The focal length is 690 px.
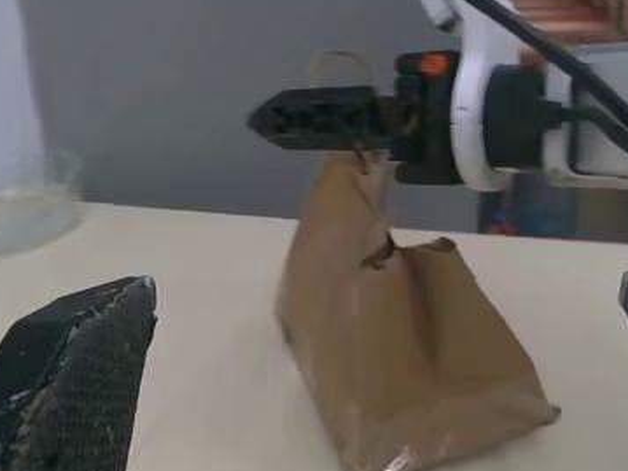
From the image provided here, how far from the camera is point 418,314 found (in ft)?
1.134

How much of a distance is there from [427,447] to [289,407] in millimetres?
98

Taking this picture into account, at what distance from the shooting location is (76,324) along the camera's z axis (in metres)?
0.077

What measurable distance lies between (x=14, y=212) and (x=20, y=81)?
24.3cm

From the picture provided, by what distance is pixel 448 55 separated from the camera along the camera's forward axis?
0.302 m

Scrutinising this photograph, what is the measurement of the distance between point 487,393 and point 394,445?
0.180 ft

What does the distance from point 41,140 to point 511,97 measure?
2.377 feet

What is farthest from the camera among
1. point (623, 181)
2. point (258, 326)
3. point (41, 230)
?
point (41, 230)

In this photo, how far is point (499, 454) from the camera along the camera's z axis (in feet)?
1.201

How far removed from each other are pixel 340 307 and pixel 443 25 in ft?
0.492

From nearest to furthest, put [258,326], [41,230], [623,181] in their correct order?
[623,181], [258,326], [41,230]

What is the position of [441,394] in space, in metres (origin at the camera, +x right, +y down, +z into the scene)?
(0.065, 0.081, 0.349)

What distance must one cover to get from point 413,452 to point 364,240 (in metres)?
0.110

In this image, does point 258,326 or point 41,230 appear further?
point 41,230

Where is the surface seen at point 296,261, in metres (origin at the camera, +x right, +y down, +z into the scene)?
(-0.010, 0.017, 0.439)

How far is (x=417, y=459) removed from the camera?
348 millimetres

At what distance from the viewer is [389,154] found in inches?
12.78

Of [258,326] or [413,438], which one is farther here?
[258,326]

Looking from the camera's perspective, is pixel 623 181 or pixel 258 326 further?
pixel 258 326

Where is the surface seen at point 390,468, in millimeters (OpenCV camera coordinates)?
(39, 117, 346)

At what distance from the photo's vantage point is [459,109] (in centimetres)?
29.0

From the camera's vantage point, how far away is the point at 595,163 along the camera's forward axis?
27.9 centimetres

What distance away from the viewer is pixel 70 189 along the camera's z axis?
0.715m
